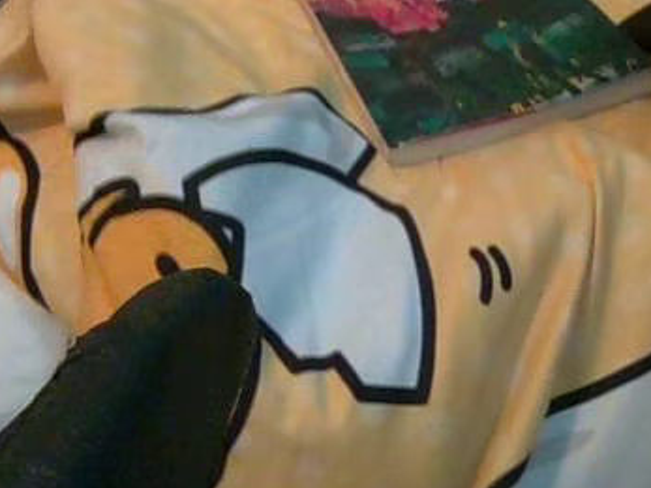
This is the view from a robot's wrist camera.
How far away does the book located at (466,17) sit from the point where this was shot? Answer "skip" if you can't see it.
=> 0.415 m
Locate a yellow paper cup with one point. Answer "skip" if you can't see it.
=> skip
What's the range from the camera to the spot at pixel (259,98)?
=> 0.340 m
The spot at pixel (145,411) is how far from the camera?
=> 0.074 m
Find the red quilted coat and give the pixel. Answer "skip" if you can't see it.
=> skip
